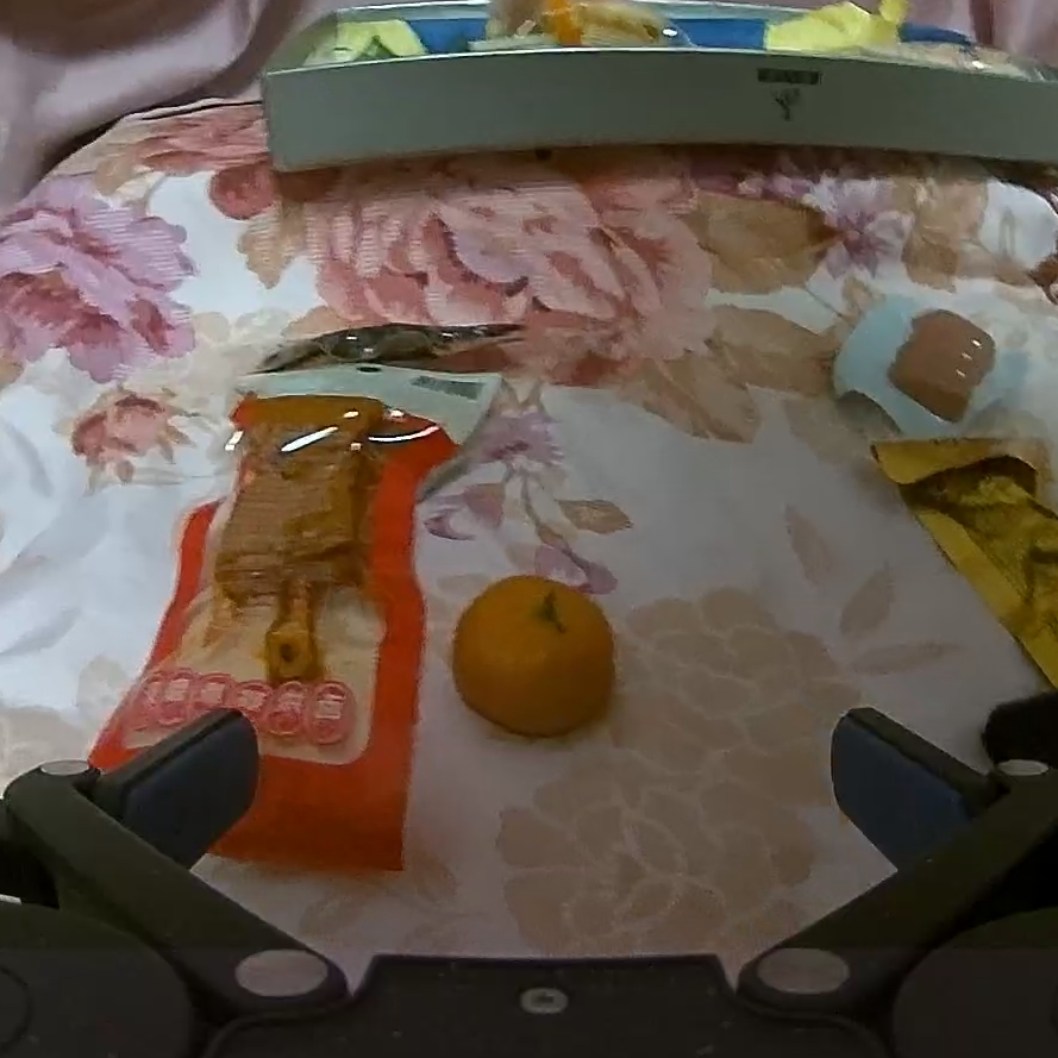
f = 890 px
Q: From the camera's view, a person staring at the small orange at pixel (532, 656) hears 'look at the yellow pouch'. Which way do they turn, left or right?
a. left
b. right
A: b
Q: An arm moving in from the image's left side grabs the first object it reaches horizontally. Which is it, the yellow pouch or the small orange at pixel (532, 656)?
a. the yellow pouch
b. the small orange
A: b
